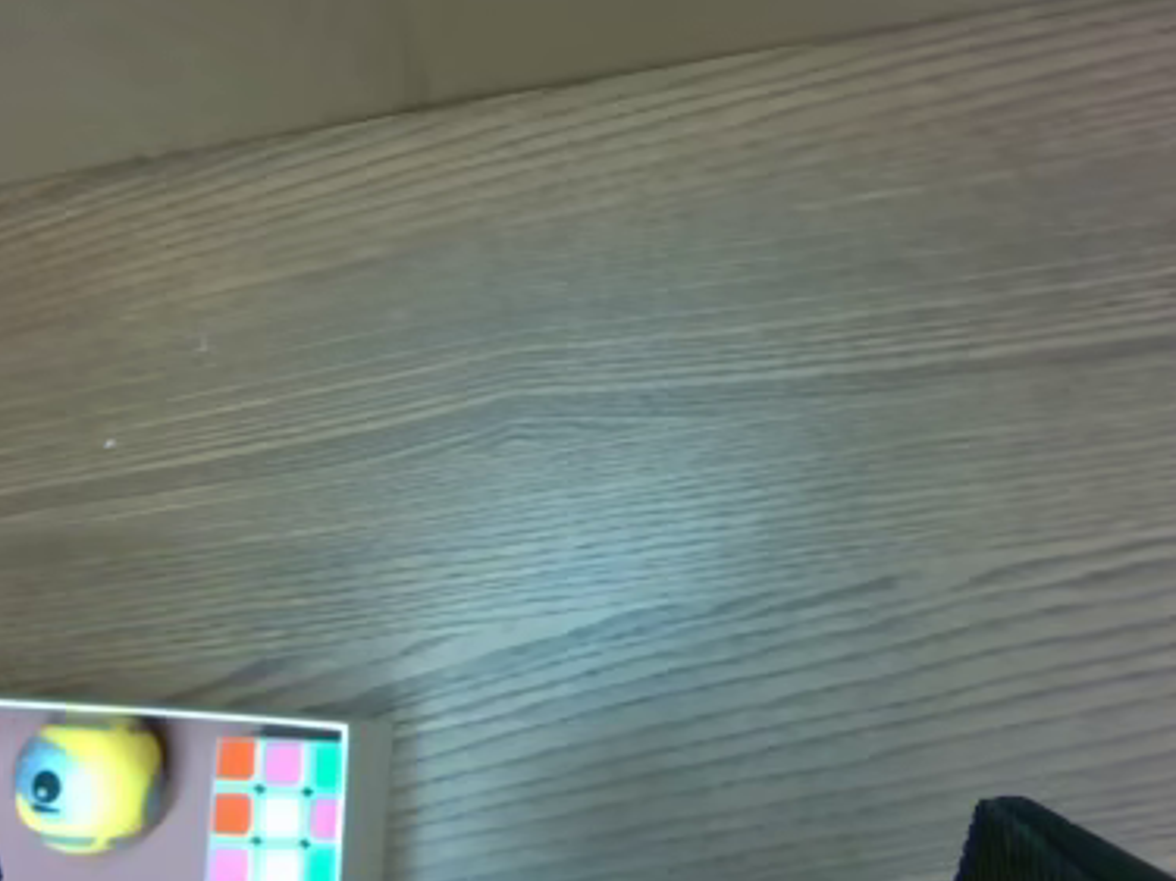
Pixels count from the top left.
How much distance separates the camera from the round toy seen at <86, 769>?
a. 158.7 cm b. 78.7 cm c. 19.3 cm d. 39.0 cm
d
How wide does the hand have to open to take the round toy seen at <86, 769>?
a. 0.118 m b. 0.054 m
b
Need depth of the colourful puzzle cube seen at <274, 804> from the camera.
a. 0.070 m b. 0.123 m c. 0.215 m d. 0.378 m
d
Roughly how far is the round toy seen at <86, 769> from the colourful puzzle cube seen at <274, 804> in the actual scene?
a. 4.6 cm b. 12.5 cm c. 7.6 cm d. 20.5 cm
c
